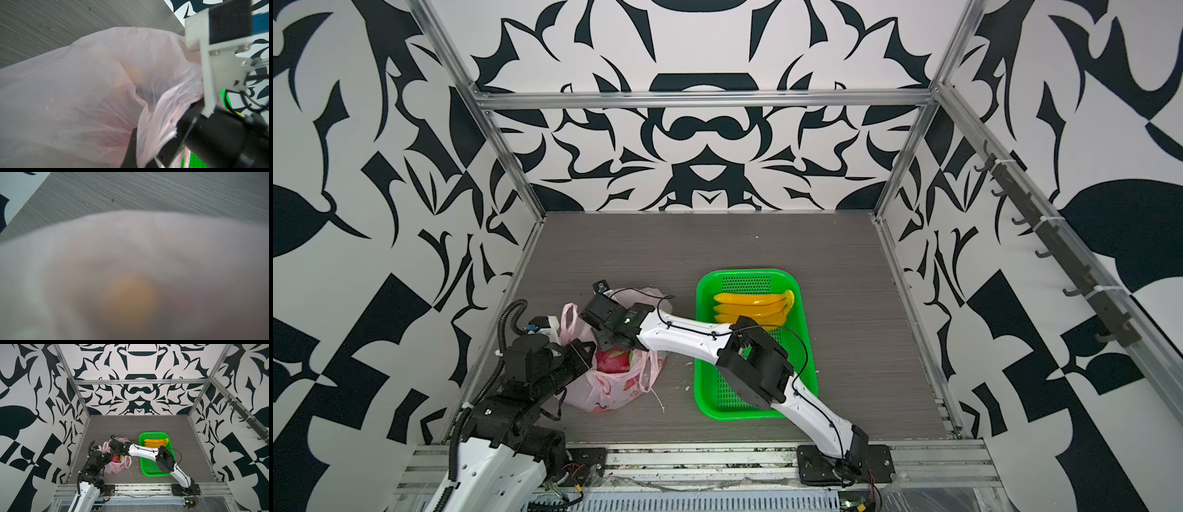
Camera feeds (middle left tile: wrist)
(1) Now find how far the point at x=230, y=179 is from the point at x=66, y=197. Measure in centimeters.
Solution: My estimate is 35.0 cm.
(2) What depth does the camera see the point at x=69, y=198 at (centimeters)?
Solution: Roughly 21.9 cm from the viewpoint.
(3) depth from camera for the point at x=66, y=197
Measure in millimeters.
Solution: 221 mm or so.
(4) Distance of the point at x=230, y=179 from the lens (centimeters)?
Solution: It's roughly 18.7 cm from the lens.
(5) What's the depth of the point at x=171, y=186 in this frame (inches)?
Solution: Around 7.8 in.
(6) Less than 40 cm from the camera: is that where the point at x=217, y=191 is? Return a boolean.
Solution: True
